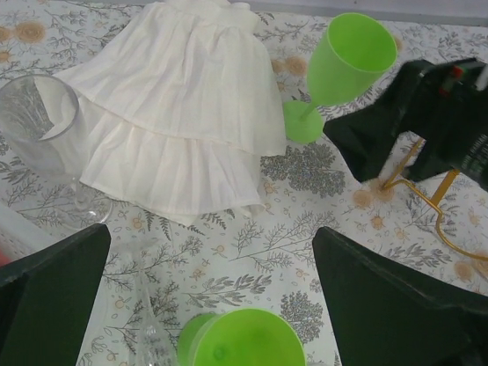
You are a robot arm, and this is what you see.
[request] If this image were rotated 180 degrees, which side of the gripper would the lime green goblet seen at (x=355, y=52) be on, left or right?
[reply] Left.
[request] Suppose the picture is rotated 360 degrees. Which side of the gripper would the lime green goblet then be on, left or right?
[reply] Right.
